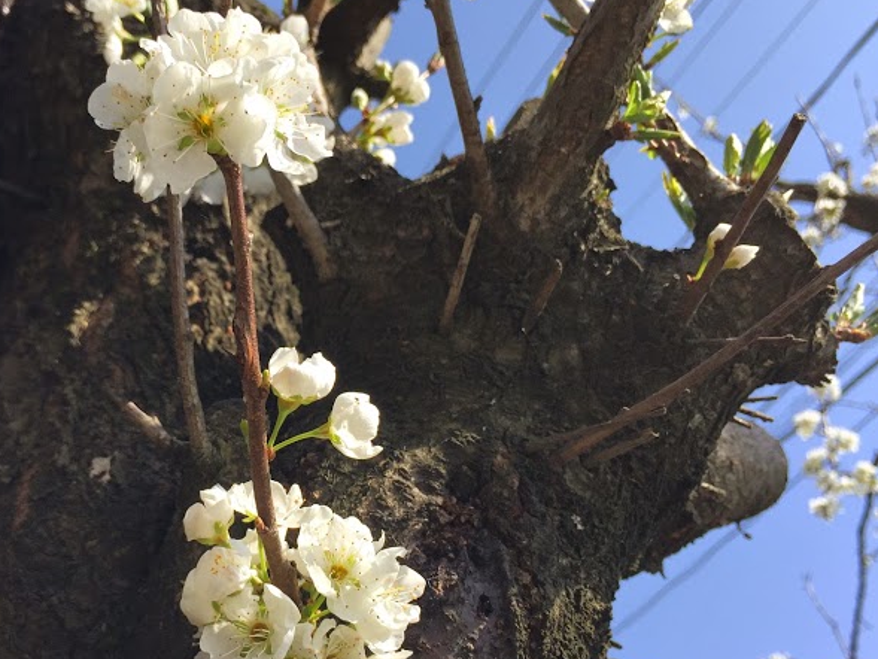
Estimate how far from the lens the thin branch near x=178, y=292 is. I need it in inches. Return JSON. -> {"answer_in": 11.8}
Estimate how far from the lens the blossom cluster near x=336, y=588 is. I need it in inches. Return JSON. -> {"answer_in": 9.7}
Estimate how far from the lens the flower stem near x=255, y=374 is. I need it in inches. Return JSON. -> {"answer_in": 9.1}
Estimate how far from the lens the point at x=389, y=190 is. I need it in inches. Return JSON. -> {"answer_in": 15.0}
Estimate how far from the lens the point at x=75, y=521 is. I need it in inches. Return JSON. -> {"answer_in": 13.0}
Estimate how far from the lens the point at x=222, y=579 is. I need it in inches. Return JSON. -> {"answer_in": 9.6}
